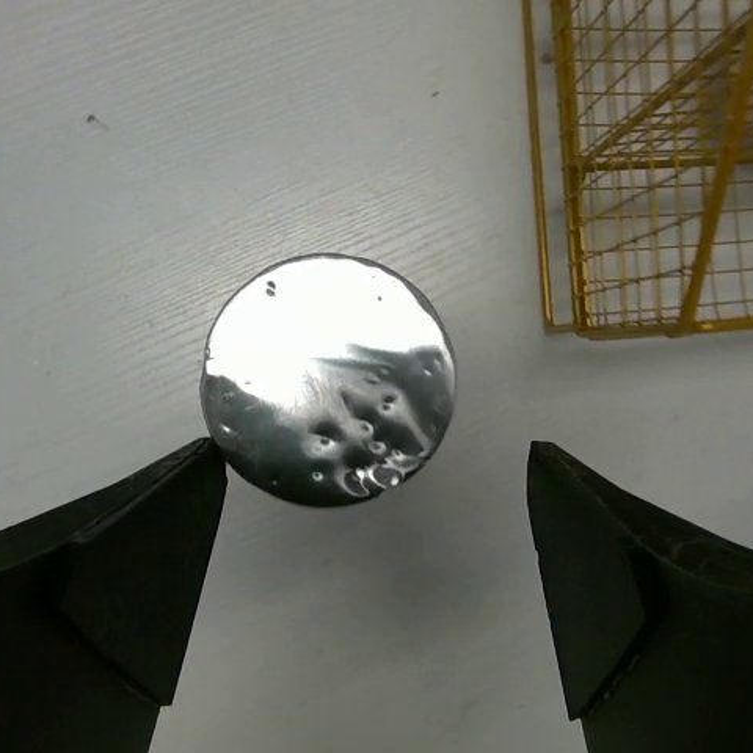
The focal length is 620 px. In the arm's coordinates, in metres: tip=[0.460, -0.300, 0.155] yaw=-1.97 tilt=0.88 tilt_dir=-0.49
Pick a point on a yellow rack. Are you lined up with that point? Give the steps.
Yellow rack: pixel (723, 181)
Where the gripper would land if lowered vertically: (374, 451)
Offset right in the image ≈ 0.086 m
Offset up in the image ≈ 0.067 m
Image right, in the arm's axes = (cos(yaw), sin(yaw)) = (cos(-1.97), sin(-1.97)) = (-0.389, -0.921)
Image up, in the arm's axes = (-sin(yaw), cos(yaw)) = (0.921, -0.389)
Move = offset right × image right + offset up × image up = 0.086 × (-0.389, -0.921) + 0.067 × (0.921, -0.389) = (0.028, -0.105) m
Goal = tip + move = (0.460, -0.300) + (0.028, -0.105) = (0.488, -0.405) m
Length of the move = √(0.028² + (-0.105)²) = 0.109 m
Lined up (within 0.02 m)? 0.109 ≥ 0.02, so no
